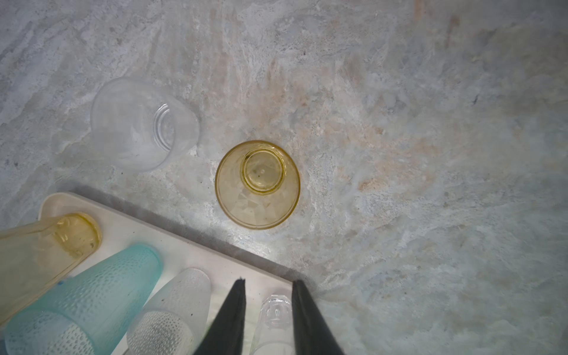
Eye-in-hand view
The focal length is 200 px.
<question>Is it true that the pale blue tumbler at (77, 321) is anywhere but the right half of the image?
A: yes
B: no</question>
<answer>A</answer>
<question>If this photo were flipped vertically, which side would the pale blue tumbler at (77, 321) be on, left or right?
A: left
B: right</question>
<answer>A</answer>
